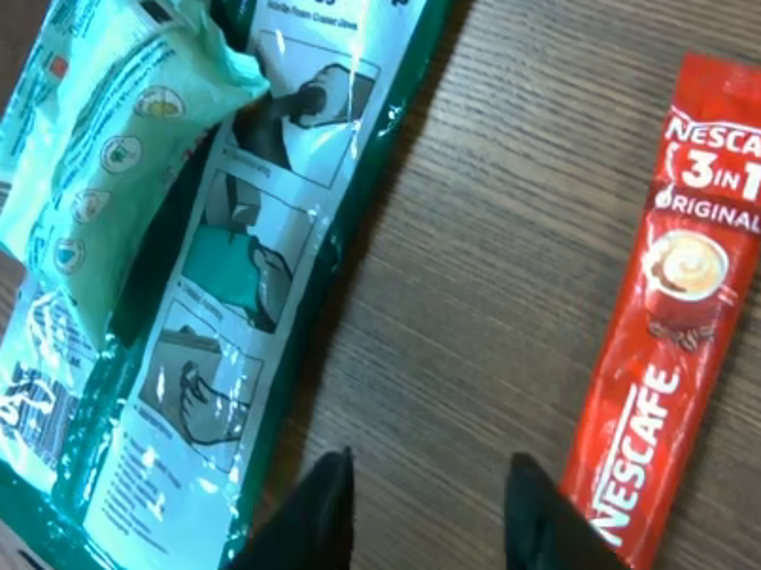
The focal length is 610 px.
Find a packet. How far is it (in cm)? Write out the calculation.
Position in the image: (746, 110)
Edges: (621, 291), (734, 328)
Apparent size = √((734 − 621)² + (328 − 291)²) = 119 px
Real size ≈ 2.8 cm
Distance = focal length × real size / apparent size = 610 × 2.8 / 119 = 14.4 cm
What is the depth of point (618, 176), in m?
0.165
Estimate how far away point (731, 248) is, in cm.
14.5
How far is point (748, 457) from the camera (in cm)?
15.2
